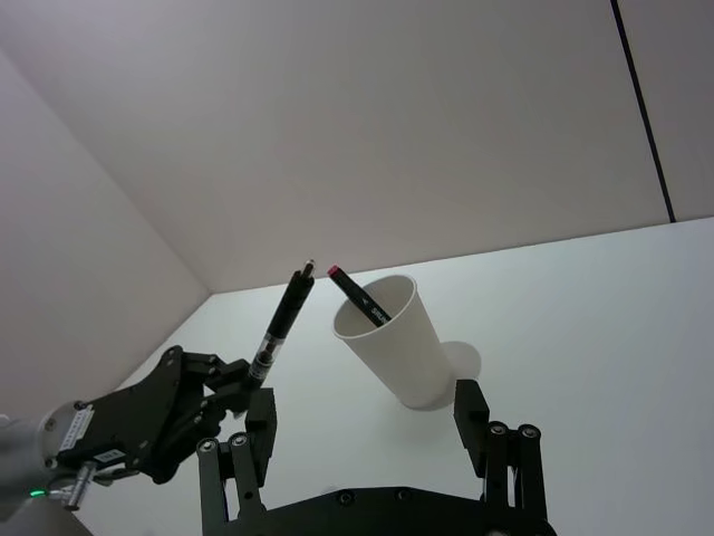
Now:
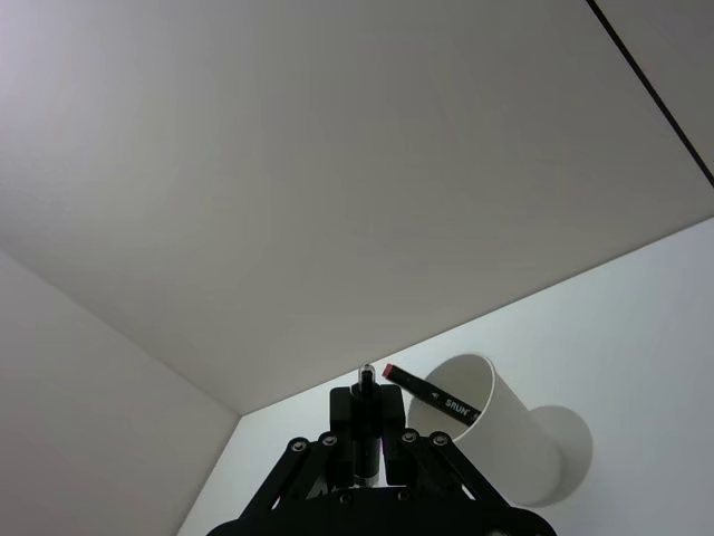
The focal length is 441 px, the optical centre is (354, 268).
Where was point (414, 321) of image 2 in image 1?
[379, 246]
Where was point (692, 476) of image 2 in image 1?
[536, 408]
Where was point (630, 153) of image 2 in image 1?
[600, 144]
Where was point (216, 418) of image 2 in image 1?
[187, 289]
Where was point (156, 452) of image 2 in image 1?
[126, 303]
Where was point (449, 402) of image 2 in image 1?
[374, 310]
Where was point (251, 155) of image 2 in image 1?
[268, 49]
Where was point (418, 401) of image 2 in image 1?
[350, 303]
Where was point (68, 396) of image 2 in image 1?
[56, 232]
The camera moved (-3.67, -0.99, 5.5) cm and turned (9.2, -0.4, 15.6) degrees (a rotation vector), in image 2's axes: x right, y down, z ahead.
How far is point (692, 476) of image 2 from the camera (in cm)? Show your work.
In image 1: (536, 408)
Lens distortion: small
With the camera's turn undone = (536, 408) rotated by (-9.2, 0.4, -15.6) degrees = (593, 431)
Parallax in x = 593 − 692 = -99 px
Pixels from centre = 593 − 354 = 239 px
Depth = (focal length × move right − pixels from centre × move ahead) ÷ parallax = (441 × (-3.67) − 239 × 5.5) ÷ (-99) = (-1618.47 − 1314.5) ÷ (-99) = -2932.97 ÷ (-99) = 29.6 cm
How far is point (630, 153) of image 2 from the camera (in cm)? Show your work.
In image 1: (600, 144)
Lens distortion: small
With the camera's turn undone = (600, 144) rotated by (-9.2, 0.4, -15.6) degrees = (562, 158)
Parallax in x = 562 − 630 = -68 px
Pixels from centre = 562 − 354 = 208 px
Depth = (focal length × move right − pixels from centre × move ahead) ÷ parallax = (441 × (-3.67) − 208 × 5.5) ÷ (-68) = (-1618.47 − 1144) ÷ (-68) = -2762.47 ÷ (-68) = 40.6 cm
